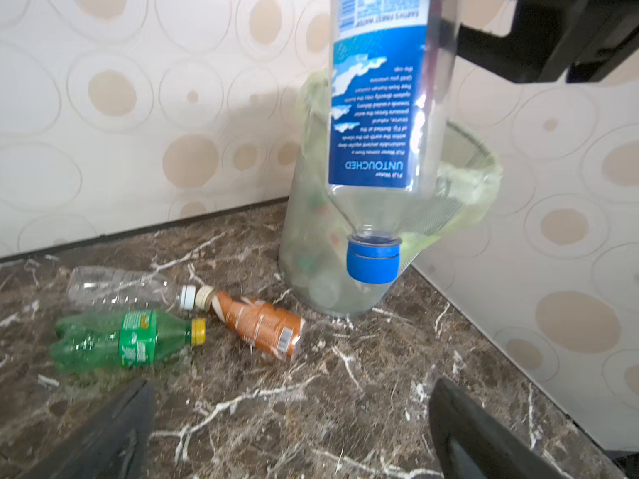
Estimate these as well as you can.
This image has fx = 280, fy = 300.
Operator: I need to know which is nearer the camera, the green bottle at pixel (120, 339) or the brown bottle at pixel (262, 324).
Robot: That's the green bottle.
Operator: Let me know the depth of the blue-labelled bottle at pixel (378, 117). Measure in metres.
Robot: Roughly 0.128 m.
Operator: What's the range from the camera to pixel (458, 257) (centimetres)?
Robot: 64.9 cm from the camera.
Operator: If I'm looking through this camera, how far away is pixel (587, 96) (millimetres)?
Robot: Roughly 456 mm from the viewpoint.
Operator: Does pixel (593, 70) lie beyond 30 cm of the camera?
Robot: No
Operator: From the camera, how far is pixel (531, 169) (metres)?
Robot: Estimated at 0.523 m.
